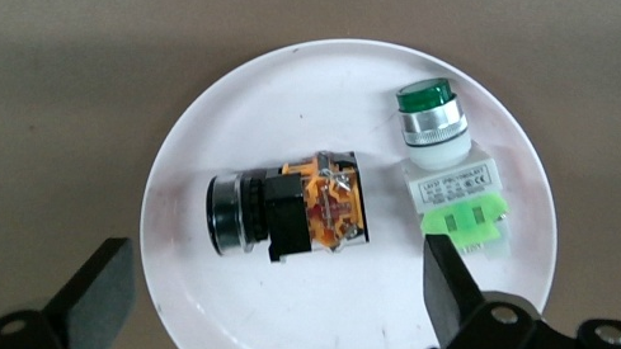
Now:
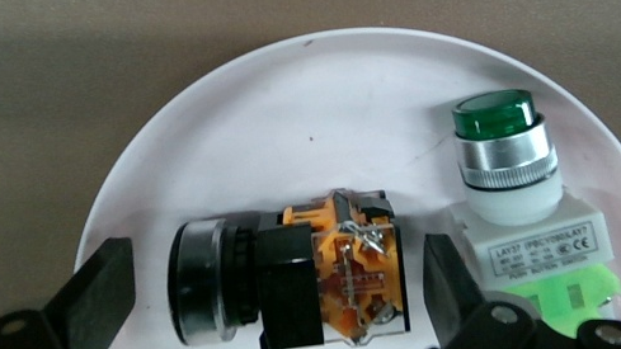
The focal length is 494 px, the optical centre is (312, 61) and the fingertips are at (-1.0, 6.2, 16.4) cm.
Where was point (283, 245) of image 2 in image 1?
[283, 188]
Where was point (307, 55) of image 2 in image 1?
[296, 58]
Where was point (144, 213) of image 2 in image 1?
[186, 172]
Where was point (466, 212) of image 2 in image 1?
[409, 164]
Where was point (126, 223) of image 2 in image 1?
[173, 180]
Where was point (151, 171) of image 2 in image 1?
[189, 144]
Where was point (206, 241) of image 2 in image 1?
[230, 187]
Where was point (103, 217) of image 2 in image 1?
[157, 176]
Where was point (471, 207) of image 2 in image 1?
[411, 160]
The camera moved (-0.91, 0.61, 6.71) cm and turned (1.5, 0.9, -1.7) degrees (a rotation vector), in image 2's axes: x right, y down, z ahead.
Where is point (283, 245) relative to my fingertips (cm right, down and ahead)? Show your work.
In image 1: (283, 188)
Lens distortion: small
With the camera's turn undone = (283, 188) rotated by (-1.5, -0.9, 1.7) degrees = (271, 201)
Parallax in y = 201 − 245 = -44 px
Pixels from centre = 201 − 61 = 140 px
Depth = (focal length × move down − pixels from centre × move ahead) ÷ parallax = (494 × 0.61 − 140 × 6.71) ÷ (-44) = (301.34 − 939.4) ÷ (-44) = -638.06 ÷ (-44) = 14.5 cm
Right of the camera = (x − centre x) × depth ÷ focal length = (283 − 312) × 14.5 ÷ 494 = -0.9 cm
Down from the camera = (y − centre y) × depth ÷ focal length = (245 − 61) × 14.5 ÷ 494 = 5.4 cm
From the fingertips = (right, down, depth) − fingertips = (-0.9, 5.4, 14.5) − (-1.0, 6.2, 16.4) = (0.1, -0.8, -1.9) cm
Between the fingers? yes
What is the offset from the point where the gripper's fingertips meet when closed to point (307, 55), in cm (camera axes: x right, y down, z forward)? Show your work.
In image 1: (296, 58)
Lens distortion: small
With the camera's turn undone = (296, 58) rotated by (-1.5, -0.9, 1.7) degrees = (288, 70)
Parallax in x = 288 − 307 = -19 px
Pixels from centre = 288 − 312 = -24 px
Depth = (focal length × move right − pixels from centre × move ahead) ÷ parallax = (494 × (-0.91) − (-24) × 6.71) ÷ (-19) = (-449.54 − (-161.04)) ÷ (-19) = -288.5 ÷ (-19) = 15.2 cm
Right of the camera = (x − centre x) × depth ÷ focal length = (307 − 312) × 15.2 ÷ 494 = -0.2 cm
Down from the camera = (y − centre y) × depth ÷ focal length = (55 − 61) × 15.2 ÷ 494 = -0.2 cm
From the fingertips = (right, down, depth) − fingertips = (-0.2, -0.2, 15.2) − (-1.0, 6.2, 16.4) = (0.8, -6.4, -1.2) cm
Between the fingers? no
